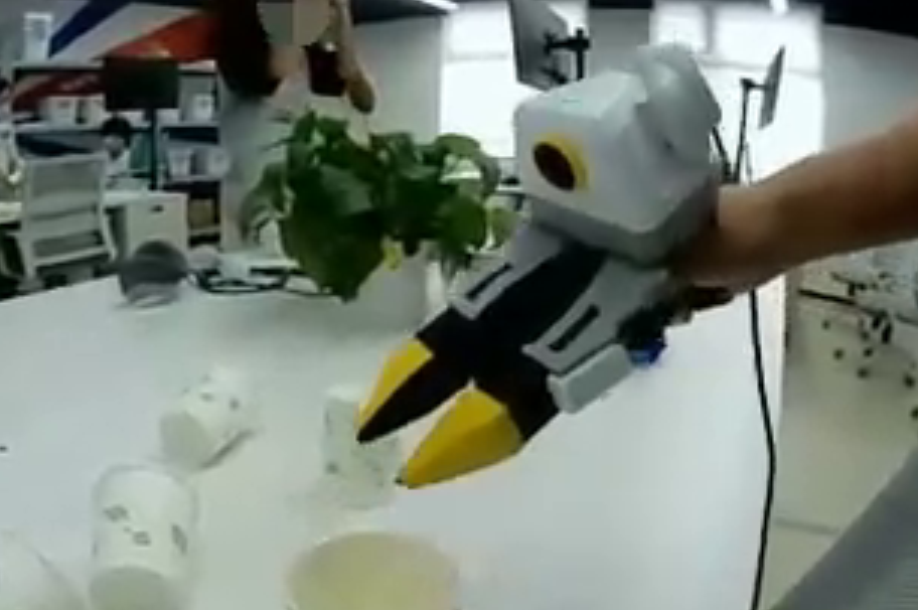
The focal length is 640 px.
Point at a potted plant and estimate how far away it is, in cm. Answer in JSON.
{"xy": [363, 206], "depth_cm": 79.9}
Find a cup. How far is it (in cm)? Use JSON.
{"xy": [369, 599], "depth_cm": 25.2}
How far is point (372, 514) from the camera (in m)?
0.47
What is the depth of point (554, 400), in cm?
24.8
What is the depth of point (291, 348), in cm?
83.9
